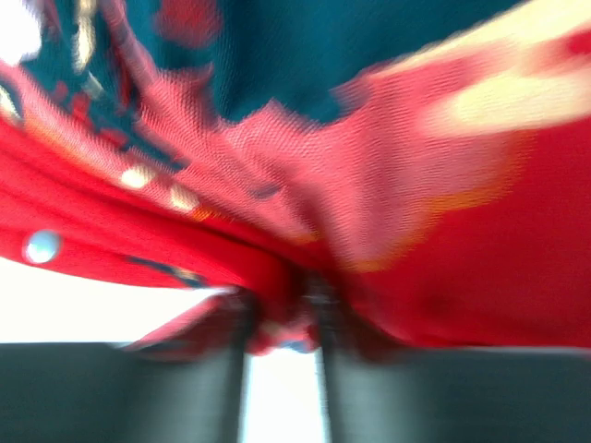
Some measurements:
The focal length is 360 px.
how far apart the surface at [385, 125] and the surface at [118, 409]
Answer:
~8.7 cm.
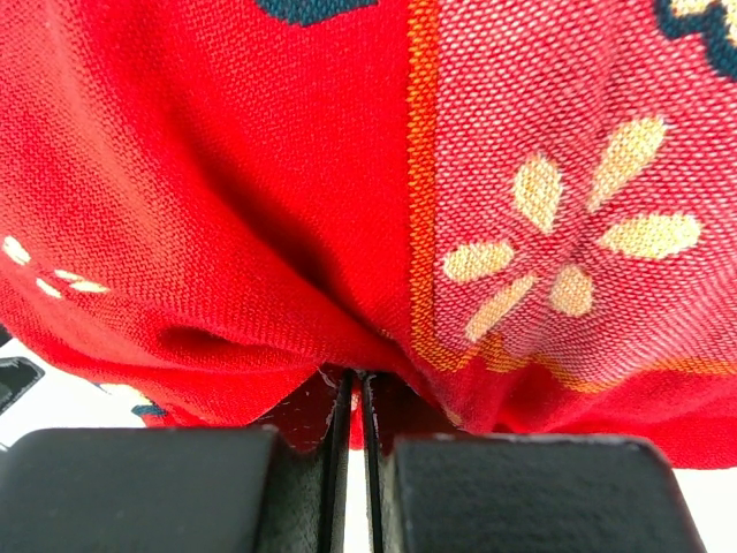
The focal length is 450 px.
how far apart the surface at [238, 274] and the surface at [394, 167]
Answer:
~4.2 cm.
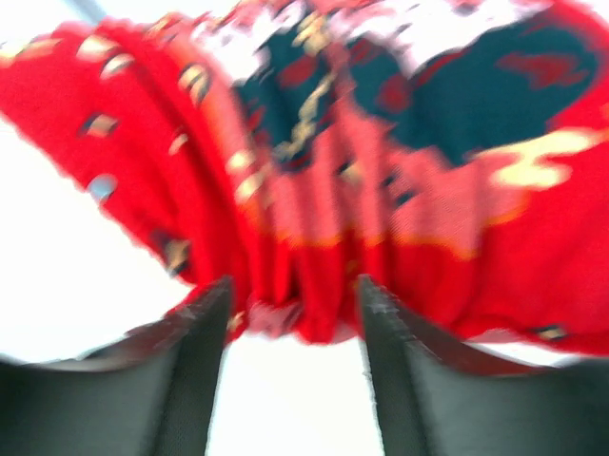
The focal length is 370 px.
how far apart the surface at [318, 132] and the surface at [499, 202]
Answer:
~10.2 cm.
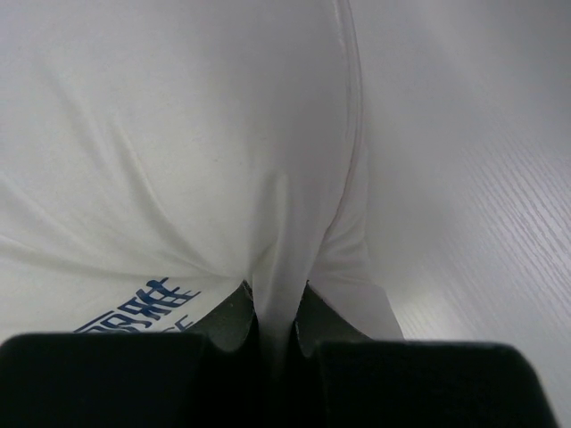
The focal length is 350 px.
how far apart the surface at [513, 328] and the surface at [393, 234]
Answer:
~10.0 cm.
